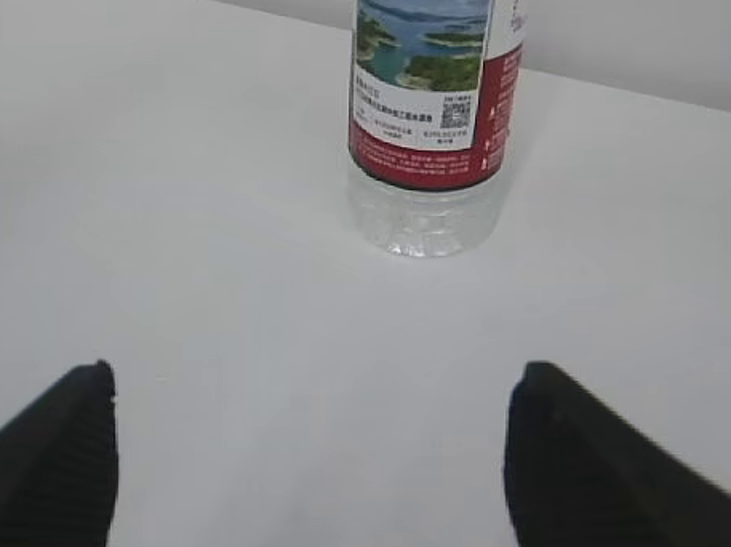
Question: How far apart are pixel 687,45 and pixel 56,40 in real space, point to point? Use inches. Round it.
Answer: 14 inches

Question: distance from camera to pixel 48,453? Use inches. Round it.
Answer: 4 inches

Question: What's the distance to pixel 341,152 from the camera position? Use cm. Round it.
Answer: 38 centimetres

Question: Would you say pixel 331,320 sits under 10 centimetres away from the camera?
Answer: nope

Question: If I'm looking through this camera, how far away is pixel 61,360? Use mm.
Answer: 273 millimetres

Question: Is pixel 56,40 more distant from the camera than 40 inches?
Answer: nope

